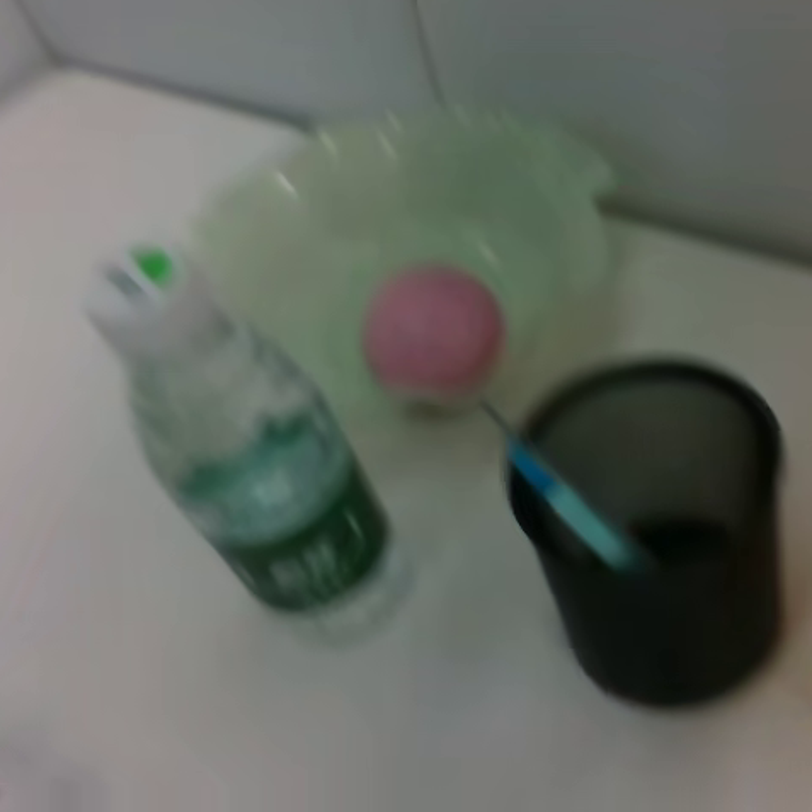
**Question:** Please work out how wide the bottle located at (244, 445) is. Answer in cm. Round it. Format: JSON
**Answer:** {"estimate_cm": 6}

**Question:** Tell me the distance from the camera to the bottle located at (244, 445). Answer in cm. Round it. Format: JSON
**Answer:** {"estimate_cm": 32}

